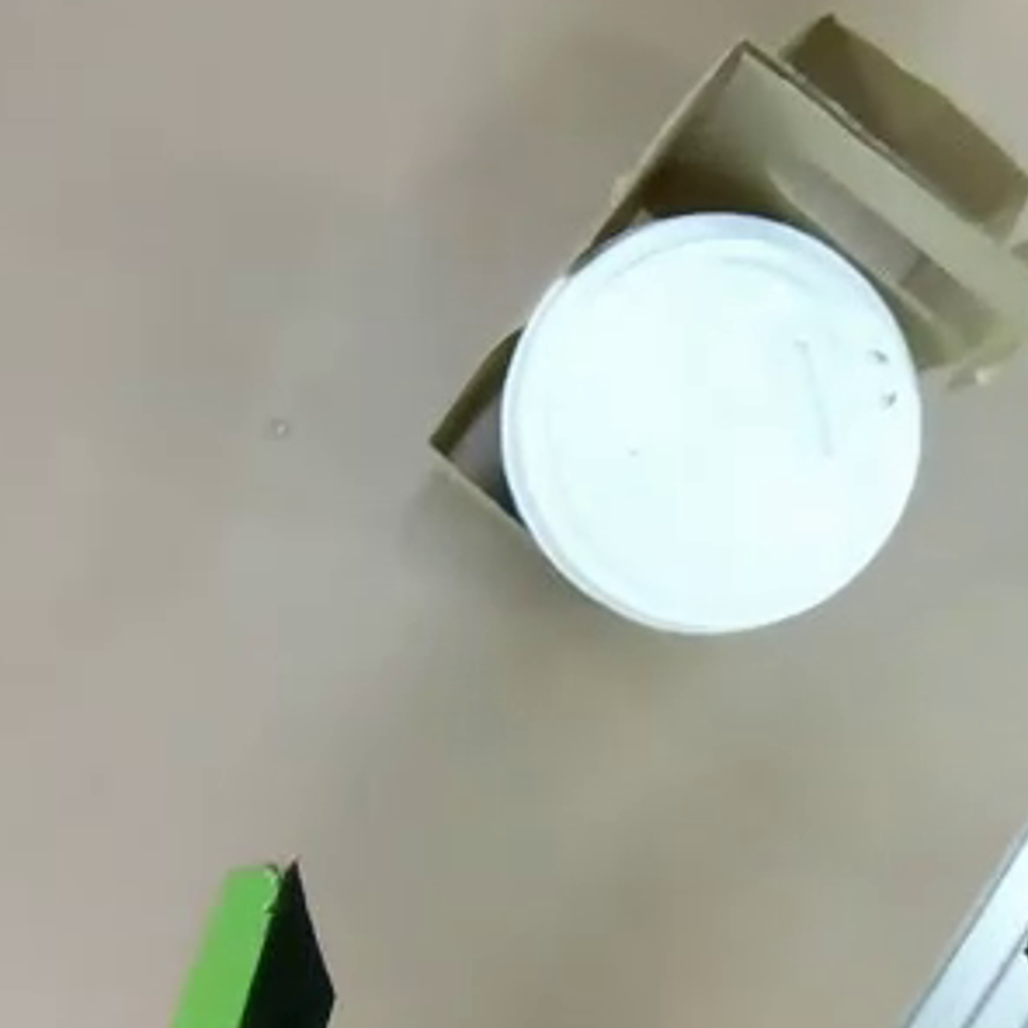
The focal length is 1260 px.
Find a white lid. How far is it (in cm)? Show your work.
Location: (717, 387)
Edge pixels: (501, 423), (922, 423)
Apparent span = 922 - 501 = 421 px
Actual span ≈ 9.2 cm
Depth = focal length × actual span / apparent span = 1260 × 9.2 / 421 = 27.5 cm
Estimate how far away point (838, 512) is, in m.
0.270
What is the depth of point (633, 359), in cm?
26.5
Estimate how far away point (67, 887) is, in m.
0.421
